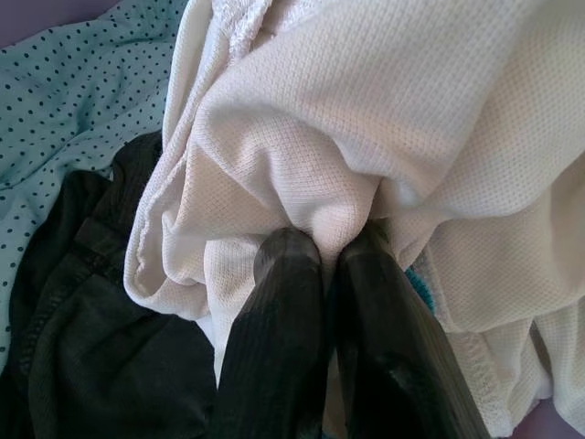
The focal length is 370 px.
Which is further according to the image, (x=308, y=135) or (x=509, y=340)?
(x=509, y=340)

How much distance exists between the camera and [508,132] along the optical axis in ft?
0.211

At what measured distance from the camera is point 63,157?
0.301 m

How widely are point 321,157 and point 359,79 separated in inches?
0.64

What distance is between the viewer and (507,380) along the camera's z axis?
106 mm

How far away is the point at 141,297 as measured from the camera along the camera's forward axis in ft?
0.398

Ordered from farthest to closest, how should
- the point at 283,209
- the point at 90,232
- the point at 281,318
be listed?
the point at 90,232 > the point at 283,209 > the point at 281,318

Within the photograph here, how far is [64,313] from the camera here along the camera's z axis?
218 millimetres

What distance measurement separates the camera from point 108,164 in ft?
1.006

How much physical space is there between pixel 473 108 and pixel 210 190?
5.6cm

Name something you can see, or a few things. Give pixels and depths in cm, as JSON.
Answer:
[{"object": "black garment", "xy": [82, 320], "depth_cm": 21.7}, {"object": "cream garment", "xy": [411, 110], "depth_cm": 6.2}]

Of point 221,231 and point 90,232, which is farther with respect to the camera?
point 90,232

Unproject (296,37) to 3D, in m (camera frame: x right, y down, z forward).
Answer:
(0.001, -0.030, 0.062)

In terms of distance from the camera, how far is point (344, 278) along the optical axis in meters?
0.073

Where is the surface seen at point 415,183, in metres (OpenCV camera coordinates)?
(0.024, -0.006, 0.071)

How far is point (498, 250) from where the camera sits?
0.095 meters

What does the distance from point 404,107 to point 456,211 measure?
30 millimetres
